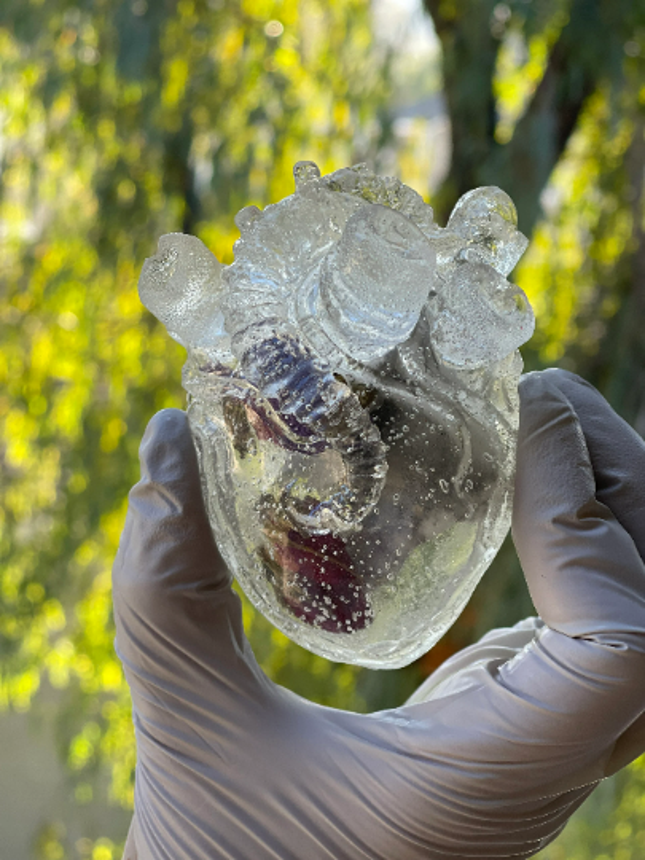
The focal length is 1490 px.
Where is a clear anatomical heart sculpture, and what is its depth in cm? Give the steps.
Location: (354, 402)
Edge pixels: (340, 172), (368, 664)
Size in the image = sqrt((368 - 340)^2 + (664 - 172)^2) = 493 px
Real size: about 9.2 cm
Distance from the camera = focal length * real size / size in the image = 1490 * 9.2 / 493 = 27.8 cm
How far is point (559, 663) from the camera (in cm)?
29.7
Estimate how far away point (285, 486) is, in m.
0.28
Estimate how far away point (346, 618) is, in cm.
28.3
